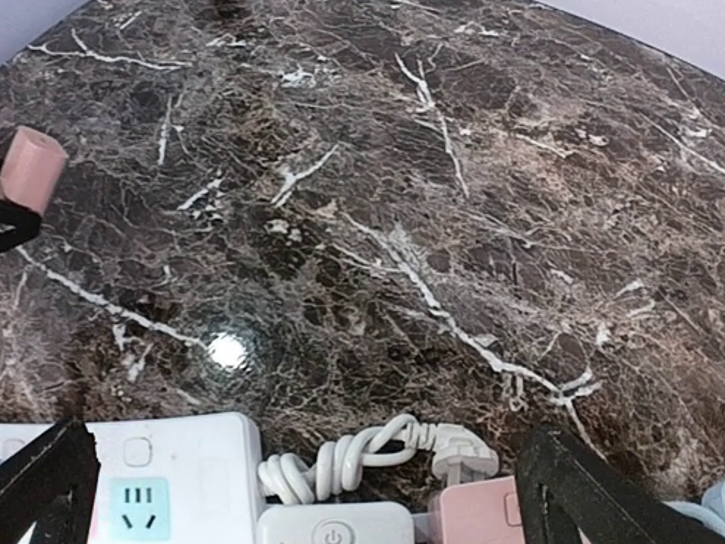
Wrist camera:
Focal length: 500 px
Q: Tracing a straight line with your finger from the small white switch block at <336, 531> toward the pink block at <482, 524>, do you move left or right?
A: right
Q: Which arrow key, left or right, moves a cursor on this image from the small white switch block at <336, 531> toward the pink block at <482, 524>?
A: right
